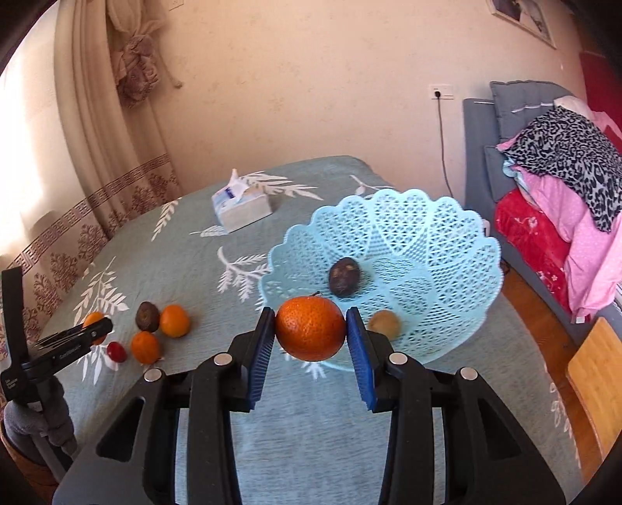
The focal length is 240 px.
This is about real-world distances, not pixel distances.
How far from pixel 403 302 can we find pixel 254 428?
0.17 m

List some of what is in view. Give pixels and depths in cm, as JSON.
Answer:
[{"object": "small brown fruit", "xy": [384, 323], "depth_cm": 17.6}, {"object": "dark fruit", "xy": [344, 277], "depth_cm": 22.3}, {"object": "light blue lattice basket", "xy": [447, 233], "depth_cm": 22.1}]

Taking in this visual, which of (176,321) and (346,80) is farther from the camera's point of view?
(346,80)

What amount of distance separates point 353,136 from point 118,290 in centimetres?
119.0

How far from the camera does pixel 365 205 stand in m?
0.28

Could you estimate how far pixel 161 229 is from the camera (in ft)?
1.69

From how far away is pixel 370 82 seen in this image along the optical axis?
956mm

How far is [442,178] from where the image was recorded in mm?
1274

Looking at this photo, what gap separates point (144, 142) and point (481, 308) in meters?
1.36

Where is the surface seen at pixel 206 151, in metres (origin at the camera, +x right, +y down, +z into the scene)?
(-0.525, -0.537, 1.079)

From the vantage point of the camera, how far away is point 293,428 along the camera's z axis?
14.6cm

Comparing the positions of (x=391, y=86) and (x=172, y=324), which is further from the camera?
(x=391, y=86)

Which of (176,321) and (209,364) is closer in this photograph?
(209,364)

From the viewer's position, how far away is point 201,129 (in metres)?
1.01

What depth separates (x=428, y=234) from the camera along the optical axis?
24.2cm

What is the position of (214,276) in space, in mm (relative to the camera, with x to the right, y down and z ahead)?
(-133, 31, 322)

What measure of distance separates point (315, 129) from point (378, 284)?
107.4 centimetres

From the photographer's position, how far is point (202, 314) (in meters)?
0.27
